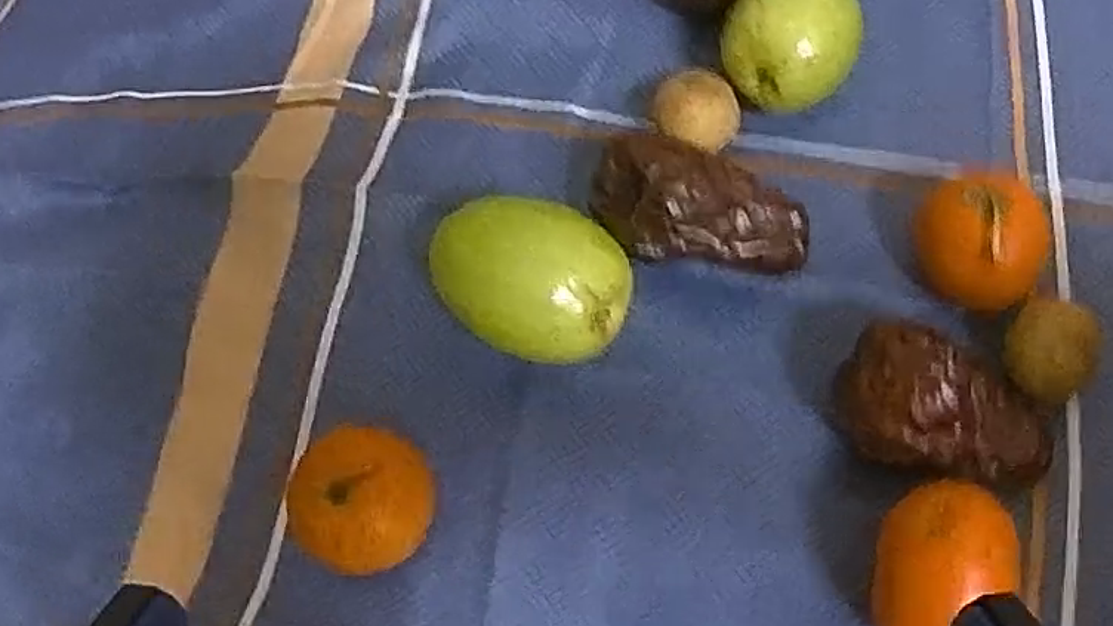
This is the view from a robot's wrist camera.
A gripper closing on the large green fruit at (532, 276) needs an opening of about 5.3 cm.
